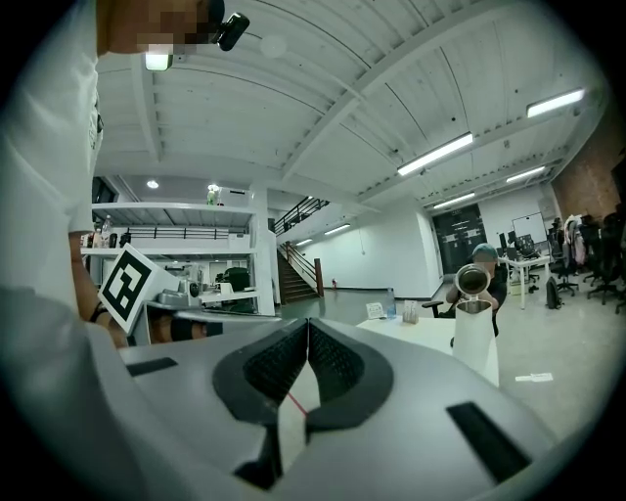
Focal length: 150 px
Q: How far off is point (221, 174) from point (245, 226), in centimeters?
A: Around 86.1 cm
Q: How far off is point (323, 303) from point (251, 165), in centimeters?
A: Around 357.1 cm
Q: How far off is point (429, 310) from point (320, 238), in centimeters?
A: Around 475.2 cm
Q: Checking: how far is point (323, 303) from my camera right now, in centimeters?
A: Around 386.5 cm
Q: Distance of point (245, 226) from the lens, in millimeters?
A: Around 1910 mm
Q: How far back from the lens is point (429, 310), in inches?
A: Around 99.3 in
